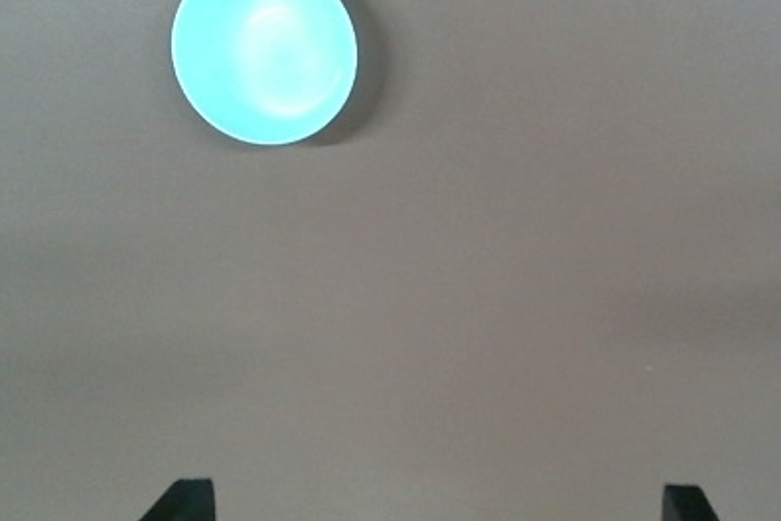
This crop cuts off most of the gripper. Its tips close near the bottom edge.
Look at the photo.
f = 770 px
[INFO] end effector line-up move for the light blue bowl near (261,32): Left 148 mm, then up 149 mm.
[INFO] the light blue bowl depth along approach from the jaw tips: 383 mm.
